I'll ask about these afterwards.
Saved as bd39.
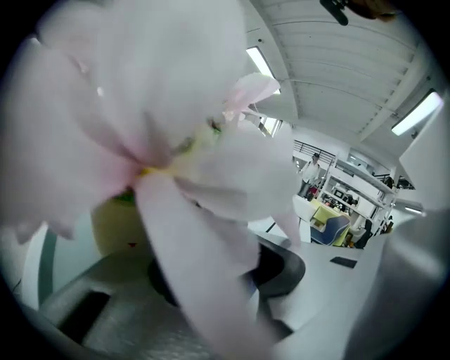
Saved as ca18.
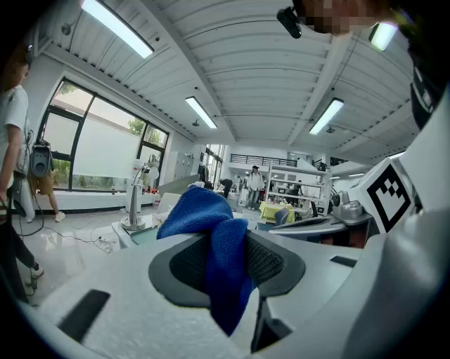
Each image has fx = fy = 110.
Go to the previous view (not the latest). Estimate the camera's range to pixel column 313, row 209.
0.41 m
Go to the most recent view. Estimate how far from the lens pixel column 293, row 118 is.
2.04 m
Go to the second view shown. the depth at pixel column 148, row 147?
2.73 m
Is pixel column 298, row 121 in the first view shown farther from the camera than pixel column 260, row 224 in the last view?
Yes
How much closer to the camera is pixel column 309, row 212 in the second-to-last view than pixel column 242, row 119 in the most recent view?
2.19 m
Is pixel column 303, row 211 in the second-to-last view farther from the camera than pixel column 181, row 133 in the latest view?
No
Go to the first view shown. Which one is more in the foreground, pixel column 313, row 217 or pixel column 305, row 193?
Pixel column 313, row 217
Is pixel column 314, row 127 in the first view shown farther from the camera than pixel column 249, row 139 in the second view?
No
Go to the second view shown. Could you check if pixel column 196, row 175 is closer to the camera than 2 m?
No
